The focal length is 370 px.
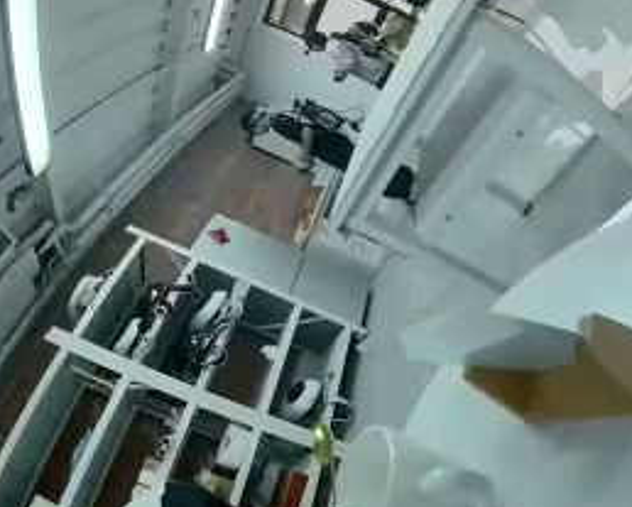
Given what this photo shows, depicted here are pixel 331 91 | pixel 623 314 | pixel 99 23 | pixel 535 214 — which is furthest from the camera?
pixel 331 91

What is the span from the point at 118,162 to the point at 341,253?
2.58 meters

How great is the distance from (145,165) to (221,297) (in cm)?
190.4

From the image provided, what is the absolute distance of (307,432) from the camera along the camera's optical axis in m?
2.08

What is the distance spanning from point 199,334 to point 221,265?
1.882 ft

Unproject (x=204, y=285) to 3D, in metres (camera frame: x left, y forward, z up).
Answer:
(0.853, 2.776, -0.227)

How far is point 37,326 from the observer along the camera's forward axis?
2497 millimetres

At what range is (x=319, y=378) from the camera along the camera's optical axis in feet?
9.13

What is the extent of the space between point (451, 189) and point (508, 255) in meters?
0.83

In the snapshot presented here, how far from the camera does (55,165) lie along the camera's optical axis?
99.23 inches

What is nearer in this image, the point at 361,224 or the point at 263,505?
the point at 361,224

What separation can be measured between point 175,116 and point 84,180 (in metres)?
1.46

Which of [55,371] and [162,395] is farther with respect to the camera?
[162,395]

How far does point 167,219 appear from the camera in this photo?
144.67 inches

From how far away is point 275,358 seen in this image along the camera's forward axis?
96.78 inches

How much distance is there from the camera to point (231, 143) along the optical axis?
15.981 ft

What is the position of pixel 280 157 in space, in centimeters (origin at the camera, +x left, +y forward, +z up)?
(47.0, 499.2, 127.7)

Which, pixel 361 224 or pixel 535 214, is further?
pixel 535 214

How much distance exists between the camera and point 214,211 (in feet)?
13.01

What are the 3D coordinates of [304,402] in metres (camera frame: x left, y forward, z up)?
(0.078, 2.277, -0.973)

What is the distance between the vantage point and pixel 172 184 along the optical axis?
403.2 centimetres

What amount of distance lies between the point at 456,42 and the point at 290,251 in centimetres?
261.5

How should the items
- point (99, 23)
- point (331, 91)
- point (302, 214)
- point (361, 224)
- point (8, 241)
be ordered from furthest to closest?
point (331, 91) → point (302, 214) → point (99, 23) → point (8, 241) → point (361, 224)
